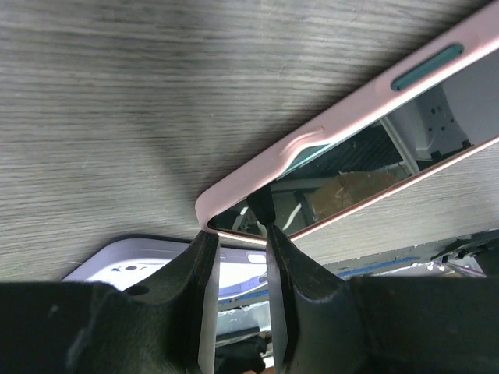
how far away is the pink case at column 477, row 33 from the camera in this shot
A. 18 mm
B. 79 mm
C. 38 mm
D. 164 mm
B. 79 mm
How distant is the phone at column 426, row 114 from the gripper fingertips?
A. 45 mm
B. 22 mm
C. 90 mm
C. 90 mm
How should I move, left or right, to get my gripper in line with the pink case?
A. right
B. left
A. right
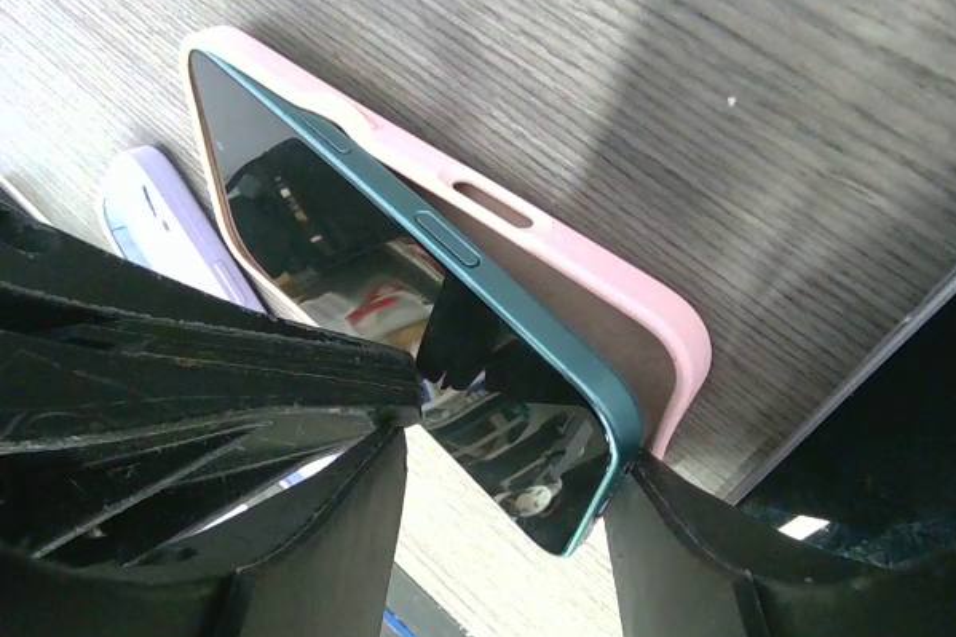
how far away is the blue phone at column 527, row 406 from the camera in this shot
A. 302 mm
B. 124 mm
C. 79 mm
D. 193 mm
B. 124 mm
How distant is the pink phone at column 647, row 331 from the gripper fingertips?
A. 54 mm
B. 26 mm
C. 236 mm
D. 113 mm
A. 54 mm
